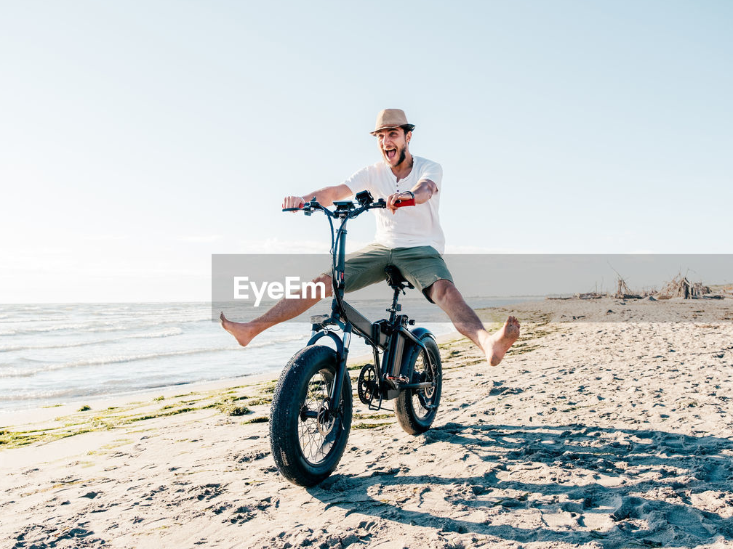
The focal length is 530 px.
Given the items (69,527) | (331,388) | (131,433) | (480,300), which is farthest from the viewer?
(480,300)

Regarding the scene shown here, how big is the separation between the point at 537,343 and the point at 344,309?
8111 millimetres

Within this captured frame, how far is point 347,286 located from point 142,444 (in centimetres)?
252

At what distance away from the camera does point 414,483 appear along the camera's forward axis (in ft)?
10.4

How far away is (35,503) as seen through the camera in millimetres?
3160

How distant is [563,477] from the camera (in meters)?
3.12

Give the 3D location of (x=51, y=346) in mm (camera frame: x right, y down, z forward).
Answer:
(-9524, 2195, 15851)

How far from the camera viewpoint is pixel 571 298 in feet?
97.8

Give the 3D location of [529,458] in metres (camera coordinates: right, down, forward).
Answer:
(1.07, 1.21, 3.51)

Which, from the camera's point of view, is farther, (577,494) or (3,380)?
(3,380)

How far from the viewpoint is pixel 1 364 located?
12.2 metres

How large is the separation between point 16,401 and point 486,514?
8.56 meters

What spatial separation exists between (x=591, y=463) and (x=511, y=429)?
0.95m

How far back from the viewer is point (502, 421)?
453 centimetres

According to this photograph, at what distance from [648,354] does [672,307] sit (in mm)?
10932

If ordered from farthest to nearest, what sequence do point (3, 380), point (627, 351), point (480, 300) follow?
point (480, 300) → point (3, 380) → point (627, 351)

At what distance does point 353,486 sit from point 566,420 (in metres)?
2.16

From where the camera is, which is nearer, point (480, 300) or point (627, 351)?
point (627, 351)

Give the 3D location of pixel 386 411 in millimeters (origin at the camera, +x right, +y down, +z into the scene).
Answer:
(198, 1373, 5314)

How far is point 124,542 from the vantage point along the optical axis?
2.54 metres

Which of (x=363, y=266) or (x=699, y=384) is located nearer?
(x=363, y=266)

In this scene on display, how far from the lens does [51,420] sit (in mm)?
6493

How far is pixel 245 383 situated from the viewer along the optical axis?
871 centimetres
